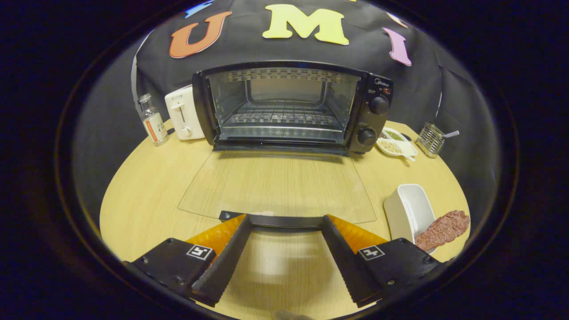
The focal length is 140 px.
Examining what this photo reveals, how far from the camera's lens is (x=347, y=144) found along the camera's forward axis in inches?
10.54

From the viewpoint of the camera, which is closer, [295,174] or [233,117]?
[295,174]

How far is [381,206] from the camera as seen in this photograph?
185 mm

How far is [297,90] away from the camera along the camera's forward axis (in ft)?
1.355

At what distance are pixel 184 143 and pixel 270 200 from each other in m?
0.327

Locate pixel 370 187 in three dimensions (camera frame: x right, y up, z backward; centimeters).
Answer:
(14.8, -5.3, -22.2)

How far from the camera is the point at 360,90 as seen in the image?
0.188 meters

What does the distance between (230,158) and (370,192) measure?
0.914 feet

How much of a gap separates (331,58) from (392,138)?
43.3 cm

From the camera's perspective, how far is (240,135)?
27.5 centimetres

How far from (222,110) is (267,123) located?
11.0cm

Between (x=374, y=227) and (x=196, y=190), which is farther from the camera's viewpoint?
(x=196, y=190)

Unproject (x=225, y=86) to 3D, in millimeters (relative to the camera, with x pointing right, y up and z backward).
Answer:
(-138, 187, -247)

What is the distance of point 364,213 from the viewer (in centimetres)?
17.8

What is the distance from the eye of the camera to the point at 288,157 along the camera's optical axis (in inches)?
11.39

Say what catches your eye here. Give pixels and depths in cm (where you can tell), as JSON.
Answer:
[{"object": "white dish", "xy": [411, 206]}, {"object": "small bottle", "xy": [152, 119]}, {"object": "toaster oven", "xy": [289, 106], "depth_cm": 40.7}, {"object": "glass door", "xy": [275, 186]}, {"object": "white toaster", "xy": [182, 113], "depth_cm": 26.0}, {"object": "wooden counter", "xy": [146, 195]}]

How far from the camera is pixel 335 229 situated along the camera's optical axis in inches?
4.36

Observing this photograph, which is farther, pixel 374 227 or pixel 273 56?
pixel 273 56
